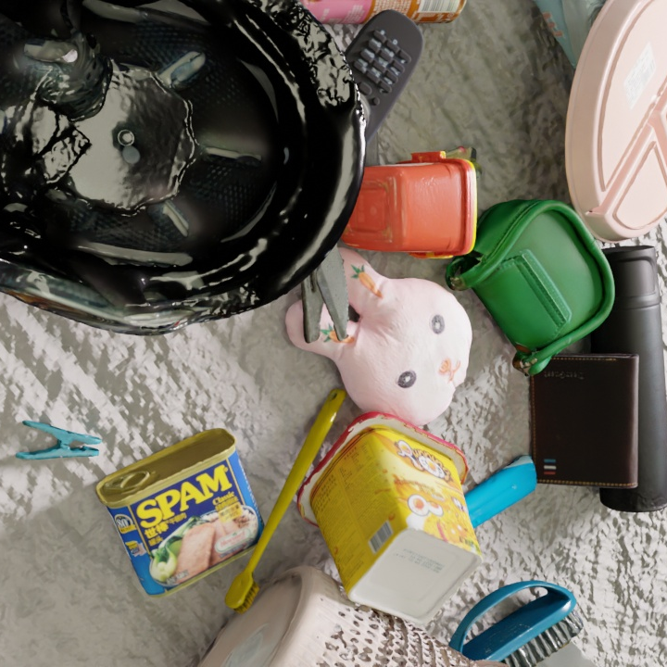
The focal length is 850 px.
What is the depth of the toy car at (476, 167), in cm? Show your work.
Edge pixels: (444, 152), (474, 244)
Physical size across the line of sight ≈ 8.0 cm
Size in pixels = √((474 − 444)² + (244 − 152)²) = 97 px
Distance = focal length × physical size ÷ size in pixels = 850 × 8.0 ÷ 97 = 70.1 cm
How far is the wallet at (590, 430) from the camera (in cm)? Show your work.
Edge pixels: (584, 355), (584, 486)
Physical size across the line of sight ≈ 11.9 cm
Size in pixels = 486 − 355 = 131 px
Distance = focal length × physical size ÷ size in pixels = 850 × 11.9 ÷ 131 = 77.2 cm
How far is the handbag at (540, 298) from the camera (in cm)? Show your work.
Edge pixels: (484, 211), (588, 334)
Physical size across the line of sight ≈ 13.8 cm
Size in pixels = √((588 − 484)² + (334 − 211)²) = 161 px
Distance = focal length × physical size ÷ size in pixels = 850 × 13.8 ÷ 161 = 72.9 cm
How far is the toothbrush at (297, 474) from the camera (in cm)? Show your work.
Edge pixels: (343, 390), (234, 610)
Physical size across the line of sight ≈ 18.5 cm
Size in pixels = √((343 − 234)² + (610 − 390)²) = 246 px
Distance = focal length × physical size ÷ size in pixels = 850 × 18.5 ÷ 246 = 63.9 cm
